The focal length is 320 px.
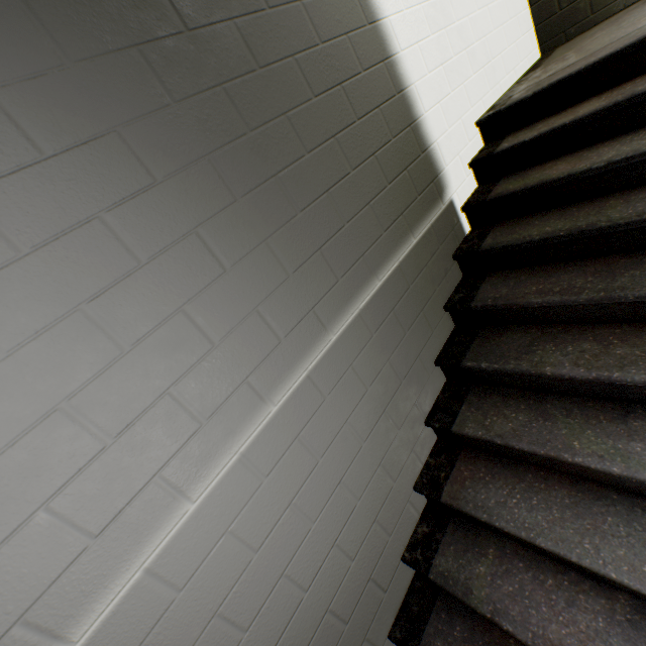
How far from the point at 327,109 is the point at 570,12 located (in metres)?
3.19

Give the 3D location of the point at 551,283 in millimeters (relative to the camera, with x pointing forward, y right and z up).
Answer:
(1625, 1150, 201)

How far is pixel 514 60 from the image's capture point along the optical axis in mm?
2758

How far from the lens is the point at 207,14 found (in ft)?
3.61

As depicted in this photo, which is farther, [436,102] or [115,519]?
[436,102]

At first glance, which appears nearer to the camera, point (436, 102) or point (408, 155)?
point (408, 155)

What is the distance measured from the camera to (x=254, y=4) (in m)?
1.22

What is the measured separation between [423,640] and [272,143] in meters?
2.29

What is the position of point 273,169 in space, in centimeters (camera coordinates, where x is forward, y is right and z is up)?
(125, -19, 60)

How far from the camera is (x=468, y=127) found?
7.32 ft

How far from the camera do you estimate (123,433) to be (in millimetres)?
922

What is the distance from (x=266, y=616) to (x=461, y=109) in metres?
2.94

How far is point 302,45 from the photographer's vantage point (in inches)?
53.2

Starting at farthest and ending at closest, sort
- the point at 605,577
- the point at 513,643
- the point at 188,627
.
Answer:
1. the point at 513,643
2. the point at 605,577
3. the point at 188,627

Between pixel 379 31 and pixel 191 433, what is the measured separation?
208 cm

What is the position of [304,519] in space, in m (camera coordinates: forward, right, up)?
(1.30, -0.08, -0.79)

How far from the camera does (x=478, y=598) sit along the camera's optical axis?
4.55 feet

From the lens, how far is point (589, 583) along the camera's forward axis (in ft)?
4.09

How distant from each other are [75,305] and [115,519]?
0.60 m

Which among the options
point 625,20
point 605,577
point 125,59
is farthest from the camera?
point 625,20

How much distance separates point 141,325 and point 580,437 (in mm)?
1710

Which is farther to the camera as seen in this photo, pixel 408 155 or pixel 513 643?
pixel 408 155

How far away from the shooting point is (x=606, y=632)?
1.14 m
